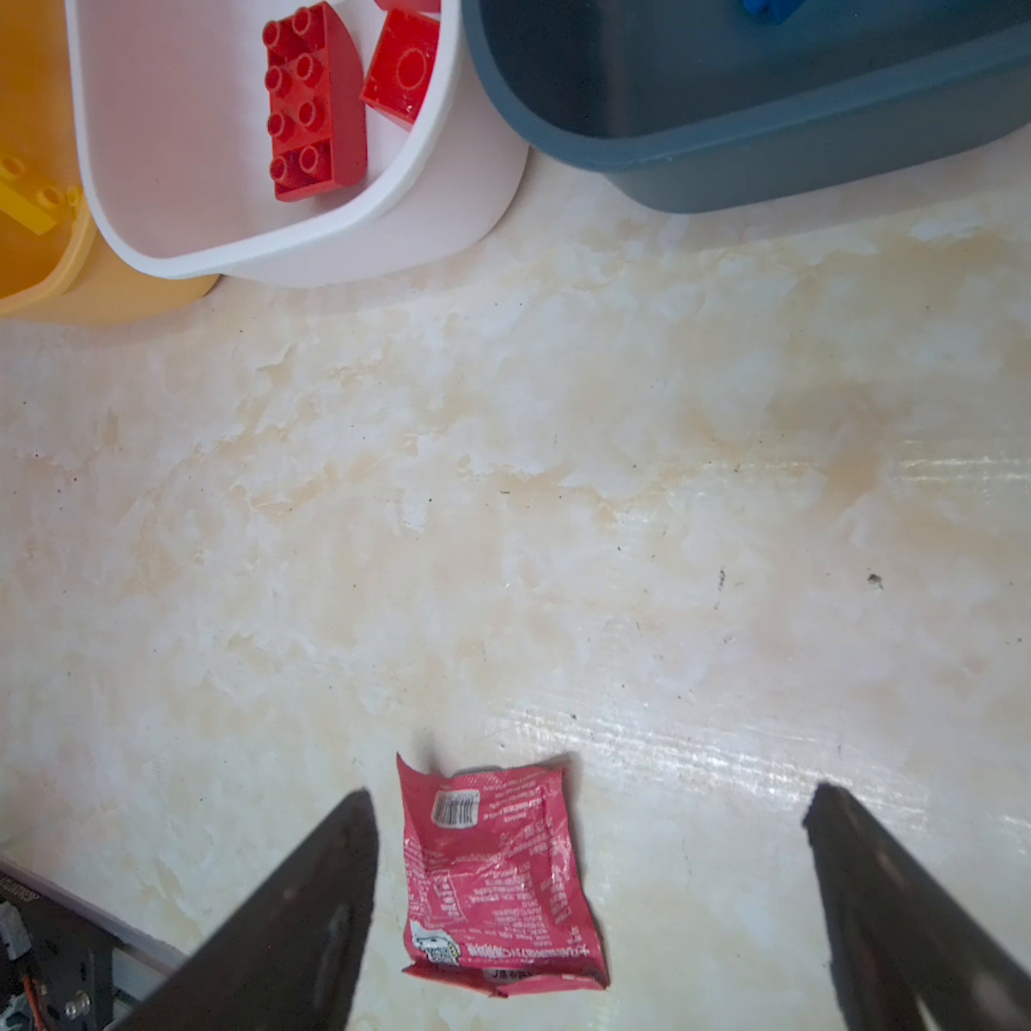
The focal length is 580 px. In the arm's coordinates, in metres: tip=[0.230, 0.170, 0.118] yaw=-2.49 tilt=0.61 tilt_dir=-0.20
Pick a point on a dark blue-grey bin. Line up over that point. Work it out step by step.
Dark blue-grey bin: at (880, 101)
Where the gripper would land: (723, 649)
Offset right in the picture ≈ 0.043 m
Offset up in the picture ≈ 0.119 m
Picture right, in the arm's axes = (cos(yaw), sin(yaw)) = (cos(-2.49), sin(-2.49)) = (-0.795, -0.606)
Picture up, in the arm's axes = (-sin(yaw), cos(yaw)) = (0.606, -0.795)
Move = offset right × picture right + offset up × picture up = 0.043 × (-0.795, -0.606) + 0.119 × (0.606, -0.795) = (0.038, -0.121) m
Goal = tip + move = (0.230, 0.170) + (0.038, -0.121) = (0.268, 0.049) m
Distance to move = √(0.038² + (-0.121)²) = 0.127 m
Lined up before moving (within 0.02 m)? 0.127 ≥ 0.02, so no
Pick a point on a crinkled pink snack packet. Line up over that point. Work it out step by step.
Crinkled pink snack packet: at (502, 929)
Where the gripper would land: (723, 649)
Offset right in the picture ≈ -0.078 m
Offset up in the picture ≈ -0.103 m
Picture right, in the arm's axes = (cos(yaw), sin(yaw)) = (cos(-2.49), sin(-2.49)) = (-0.795, -0.606)
Picture up, in the arm's axes = (-sin(yaw), cos(yaw)) = (0.606, -0.795)
Move = offset right × picture right + offset up × picture up = -0.078 × (-0.795, -0.606) + (-0.103) × (0.606, -0.795) = (0.000, 0.129) m
Goal = tip + move = (0.230, 0.170) + (0.000, 0.129) = (0.230, 0.299) m
Distance to move = √(0.000² + 0.129²) = 0.129 m
Lined up before moving (within 0.02 m)? 0.129 ≥ 0.02, so no
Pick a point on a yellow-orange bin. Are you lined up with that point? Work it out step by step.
Yellow-orange bin: at (9, 252)
Where the gripper would land: (723, 649)
Offset right in the picture ≈ -0.366 m
Offset up in the picture ≈ 0.166 m
Picture right, in the arm's axes = (cos(yaw), sin(yaw)) = (cos(-2.49), sin(-2.49)) = (-0.795, -0.606)
Picture up, in the arm's axes = (-sin(yaw), cos(yaw)) = (0.606, -0.795)
Move = offset right × picture right + offset up × picture up = -0.366 × (-0.795, -0.606) + 0.166 × (0.606, -0.795) = (0.392, 0.090) m
Goal = tip + move = (0.230, 0.170) + (0.392, 0.090) = (0.622, 0.260) m
Distance to move = √(0.392² + 0.090²) = 0.402 m
Lined up (within 0.02 m)? 0.402 ≥ 0.02, so no
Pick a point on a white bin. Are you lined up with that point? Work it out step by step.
White bin: at (164, 58)
Where the gripper would land: (723, 649)
Offset right in the picture ≈ -0.212 m
Offset up in the picture ≈ 0.211 m
Picture right, in the arm's axes = (cos(yaw), sin(yaw)) = (cos(-2.49), sin(-2.49)) = (-0.795, -0.606)
Picture up, in the arm's axes = (-sin(yaw), cos(yaw)) = (0.606, -0.795)
Move = offset right × picture right + offset up × picture up = -0.212 × (-0.795, -0.606) + 0.211 × (0.606, -0.795) = (0.296, -0.039) m
Goal = tip + move = (0.230, 0.170) + (0.296, -0.039) = (0.526, 0.131) m
Distance to move = √(0.296² + (-0.039)²) = 0.299 m
Lined up (within 0.02 m)? 0.299 ≥ 0.02, so no
